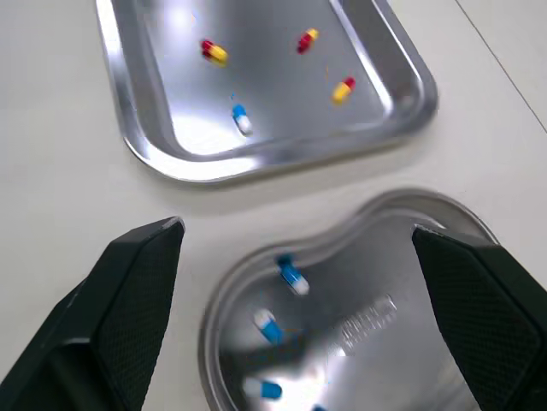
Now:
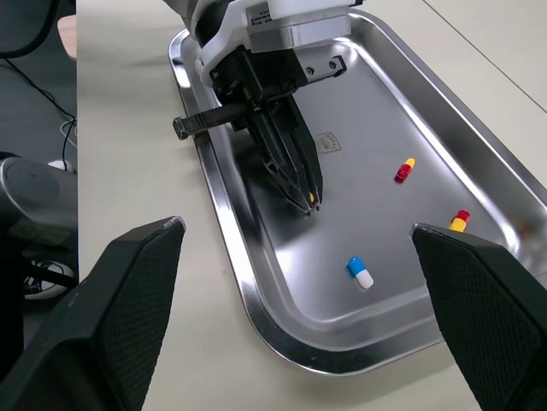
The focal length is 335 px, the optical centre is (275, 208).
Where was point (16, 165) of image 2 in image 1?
out of view
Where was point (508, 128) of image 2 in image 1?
[417, 12]
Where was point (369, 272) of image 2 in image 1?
[248, 118]
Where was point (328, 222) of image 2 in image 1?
[221, 76]
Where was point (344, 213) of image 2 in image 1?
[237, 70]
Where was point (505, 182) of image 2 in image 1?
[391, 52]
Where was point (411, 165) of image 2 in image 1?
[313, 36]
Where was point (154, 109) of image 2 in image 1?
out of view
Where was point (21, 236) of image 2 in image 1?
out of view
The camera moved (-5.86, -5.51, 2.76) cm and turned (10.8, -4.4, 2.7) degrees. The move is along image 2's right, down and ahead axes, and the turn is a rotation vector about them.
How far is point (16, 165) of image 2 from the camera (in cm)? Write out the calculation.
In image 1: out of view, so can't triangulate
Depth ~ 35.2 cm
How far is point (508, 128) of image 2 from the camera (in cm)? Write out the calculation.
In image 1: (417, 12)
Lens distortion: small
Corrected for the turn = (417, 12) rotated by (-10.8, 4.4, -2.7) degrees = (427, 78)
Shift in x = 427 - 508 = -81 px
Pixels from centre = 427 - 275 = 152 px
Depth = (focal length * move right - pixels from centre * move ahead) / shift = (335 * (-5.86) - 152 * 2.76) / (-81) = (-1963.1 - 419.52) / (-81) = -2382.62 / (-81) = 29.4 cm
